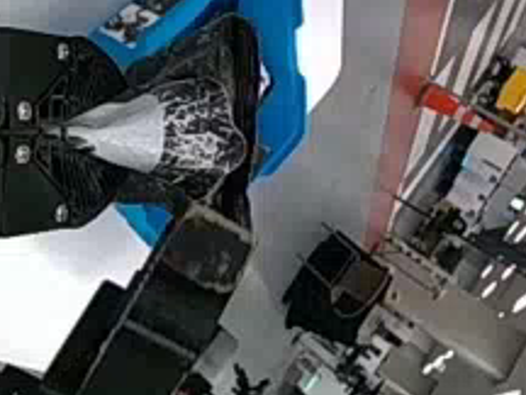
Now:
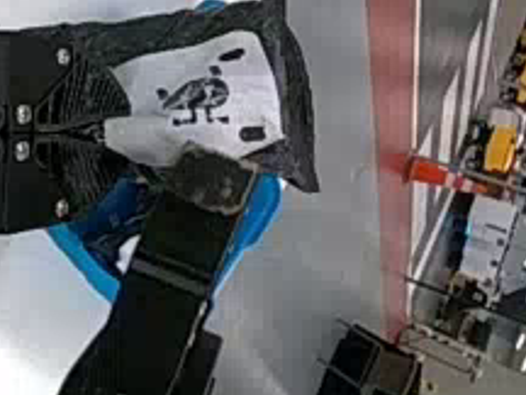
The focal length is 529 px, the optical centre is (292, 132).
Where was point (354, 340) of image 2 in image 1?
[334, 245]
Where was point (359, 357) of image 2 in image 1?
[336, 261]
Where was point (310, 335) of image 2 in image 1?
[294, 232]
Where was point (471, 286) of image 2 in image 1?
[454, 214]
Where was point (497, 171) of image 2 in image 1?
[508, 112]
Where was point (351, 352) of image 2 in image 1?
[330, 255]
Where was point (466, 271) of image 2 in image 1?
[452, 199]
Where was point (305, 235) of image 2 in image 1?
[308, 141]
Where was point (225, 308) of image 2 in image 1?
hidden
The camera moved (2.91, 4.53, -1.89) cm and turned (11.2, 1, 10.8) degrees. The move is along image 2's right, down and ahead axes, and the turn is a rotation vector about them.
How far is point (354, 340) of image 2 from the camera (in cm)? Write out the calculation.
Match in image 1: (334, 245)
Lens distortion: small
Corrected for the turn = (334, 245) rotated by (-11.2, -1, -10.8) degrees = (359, 348)
Shift in y = 348 - 340 = 8 px, too small to triangulate
Estimated depth ≈ 454.9 cm
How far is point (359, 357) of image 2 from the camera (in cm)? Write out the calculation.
Match in image 1: (336, 261)
Lens distortion: small
Corrected for the turn = (336, 261) rotated by (-11.2, -1, -10.8) degrees = (365, 366)
Shift in y = 366 - 357 = 9 px, too small to triangulate
Estimated depth ≈ 436.9 cm
